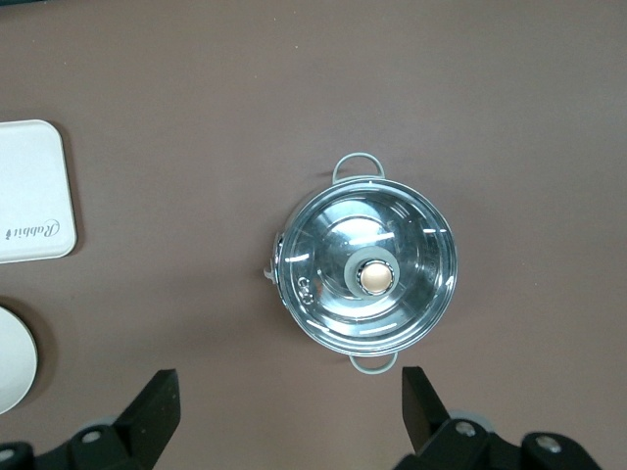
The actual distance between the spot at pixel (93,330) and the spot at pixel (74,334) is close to 1.3 in.
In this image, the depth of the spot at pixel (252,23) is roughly 23.3 in.
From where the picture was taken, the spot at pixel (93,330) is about 24.7 in away.
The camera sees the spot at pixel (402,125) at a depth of 24.0 in.
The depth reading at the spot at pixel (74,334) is 24.7 in.
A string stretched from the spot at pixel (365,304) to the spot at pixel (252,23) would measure 18.5 in.
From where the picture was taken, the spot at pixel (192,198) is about 24.1 in away.
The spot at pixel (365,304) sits 21.9 in from the camera.
